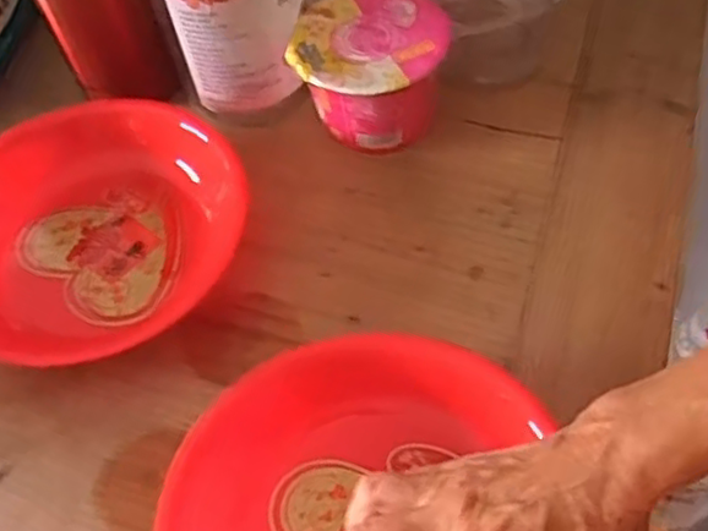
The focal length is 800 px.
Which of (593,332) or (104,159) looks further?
(104,159)

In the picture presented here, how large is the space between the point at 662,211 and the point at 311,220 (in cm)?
21.6

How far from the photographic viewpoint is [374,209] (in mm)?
505

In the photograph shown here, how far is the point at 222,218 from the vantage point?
0.482 meters

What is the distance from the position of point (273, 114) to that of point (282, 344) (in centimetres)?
17.7

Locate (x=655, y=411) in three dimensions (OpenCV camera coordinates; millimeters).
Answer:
(124, 60, 327)

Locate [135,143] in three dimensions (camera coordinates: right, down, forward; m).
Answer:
(-0.143, -0.080, 0.524)

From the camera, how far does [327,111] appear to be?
509 mm

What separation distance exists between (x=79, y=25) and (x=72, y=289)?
166mm

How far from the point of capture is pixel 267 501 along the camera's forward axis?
1.294 feet

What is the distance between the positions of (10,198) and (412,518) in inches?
12.78

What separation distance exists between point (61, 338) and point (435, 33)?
288 mm

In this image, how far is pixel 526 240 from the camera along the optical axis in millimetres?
486

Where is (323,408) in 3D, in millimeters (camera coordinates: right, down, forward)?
(-15, 73, 412)

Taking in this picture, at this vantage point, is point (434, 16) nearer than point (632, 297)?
No

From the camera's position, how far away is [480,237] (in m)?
0.489

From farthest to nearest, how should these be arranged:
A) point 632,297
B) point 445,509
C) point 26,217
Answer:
point 26,217, point 632,297, point 445,509

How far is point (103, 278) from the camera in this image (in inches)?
19.25

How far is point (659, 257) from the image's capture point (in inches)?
18.35

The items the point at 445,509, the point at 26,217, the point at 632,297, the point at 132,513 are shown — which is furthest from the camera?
the point at 26,217

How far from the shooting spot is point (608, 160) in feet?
1.674

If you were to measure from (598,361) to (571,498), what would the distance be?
0.137 m

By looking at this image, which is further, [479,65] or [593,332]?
[479,65]
